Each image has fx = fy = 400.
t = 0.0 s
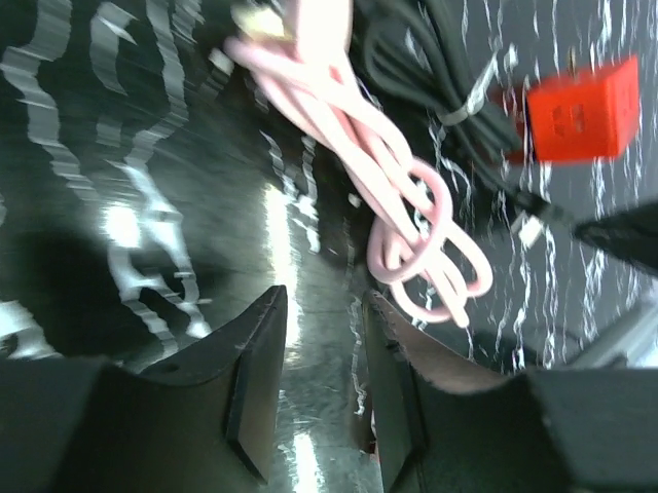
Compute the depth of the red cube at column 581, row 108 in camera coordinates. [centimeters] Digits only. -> 28.9
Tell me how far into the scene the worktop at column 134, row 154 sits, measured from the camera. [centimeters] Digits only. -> 14.1
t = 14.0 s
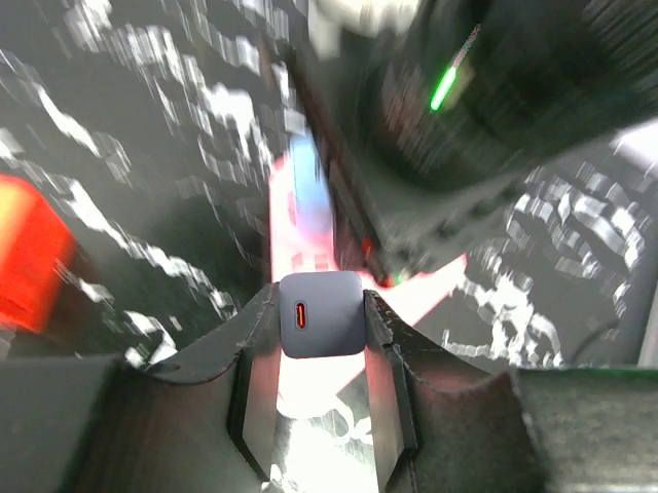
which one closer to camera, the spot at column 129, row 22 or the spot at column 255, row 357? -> spot at column 255, row 357
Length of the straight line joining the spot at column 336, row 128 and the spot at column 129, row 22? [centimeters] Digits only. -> 27.1
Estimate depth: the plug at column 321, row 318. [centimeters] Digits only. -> 13.2
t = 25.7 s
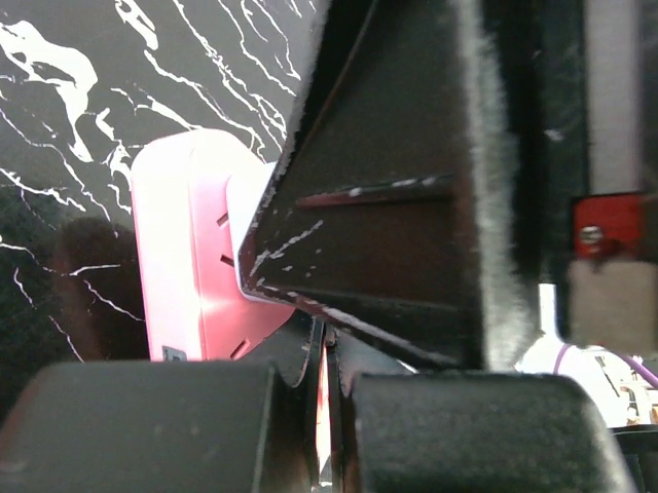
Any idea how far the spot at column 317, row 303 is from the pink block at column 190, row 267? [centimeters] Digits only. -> 4.7
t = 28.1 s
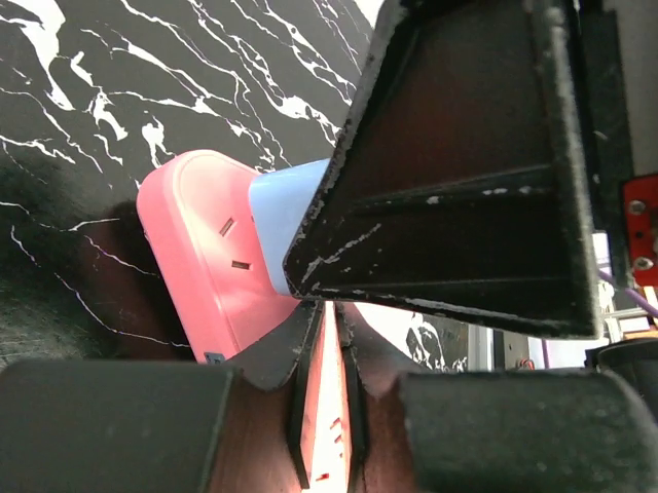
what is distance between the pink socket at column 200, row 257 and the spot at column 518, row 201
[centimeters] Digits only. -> 9.5
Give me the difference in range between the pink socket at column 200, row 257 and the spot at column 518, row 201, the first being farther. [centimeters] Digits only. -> 5.7
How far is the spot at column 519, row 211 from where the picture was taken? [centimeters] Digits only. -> 7.2
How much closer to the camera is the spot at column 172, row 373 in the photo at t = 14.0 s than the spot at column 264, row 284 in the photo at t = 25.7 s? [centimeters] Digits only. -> 3.1
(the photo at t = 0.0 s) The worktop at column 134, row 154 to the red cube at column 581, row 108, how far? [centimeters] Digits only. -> 30.1
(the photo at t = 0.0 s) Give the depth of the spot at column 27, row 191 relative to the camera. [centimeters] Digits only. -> 12.3
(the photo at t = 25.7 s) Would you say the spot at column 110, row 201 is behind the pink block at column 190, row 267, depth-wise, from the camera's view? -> yes
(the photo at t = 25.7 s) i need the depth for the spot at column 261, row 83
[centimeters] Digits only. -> 24.6
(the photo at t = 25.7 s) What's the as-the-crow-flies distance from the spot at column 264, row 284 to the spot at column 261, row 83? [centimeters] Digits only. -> 18.4
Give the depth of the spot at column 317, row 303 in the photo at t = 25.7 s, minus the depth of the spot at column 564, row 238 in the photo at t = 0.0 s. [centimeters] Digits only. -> -30.6
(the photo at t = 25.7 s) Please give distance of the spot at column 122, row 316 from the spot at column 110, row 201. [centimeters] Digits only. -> 4.7
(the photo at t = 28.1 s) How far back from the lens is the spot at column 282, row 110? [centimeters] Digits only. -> 23.8
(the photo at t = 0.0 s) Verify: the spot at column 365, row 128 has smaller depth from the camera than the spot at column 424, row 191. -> yes
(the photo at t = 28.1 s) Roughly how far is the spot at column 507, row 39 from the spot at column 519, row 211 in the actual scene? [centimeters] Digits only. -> 2.9
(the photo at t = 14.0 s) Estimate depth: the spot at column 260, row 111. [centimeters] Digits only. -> 30.3
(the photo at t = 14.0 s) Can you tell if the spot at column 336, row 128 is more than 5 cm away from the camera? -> yes
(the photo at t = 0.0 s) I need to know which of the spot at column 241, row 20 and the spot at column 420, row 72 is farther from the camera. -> spot at column 420, row 72
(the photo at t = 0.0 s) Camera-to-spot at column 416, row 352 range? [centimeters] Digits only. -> 8.8
